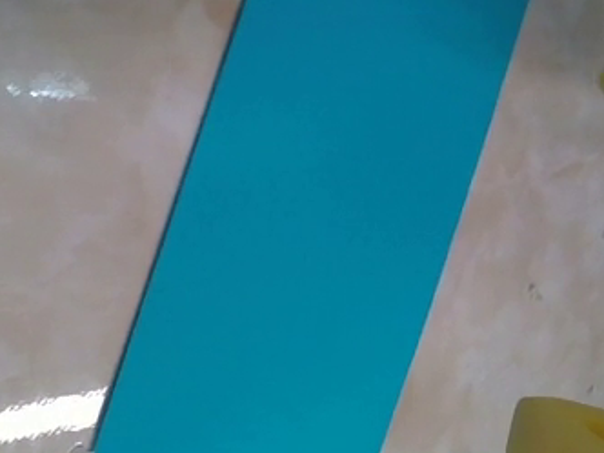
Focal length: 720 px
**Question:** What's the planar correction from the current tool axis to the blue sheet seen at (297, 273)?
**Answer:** 1.2 cm right, then 3.6 cm down.

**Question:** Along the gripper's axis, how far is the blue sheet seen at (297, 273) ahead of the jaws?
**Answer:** 8.7 cm.

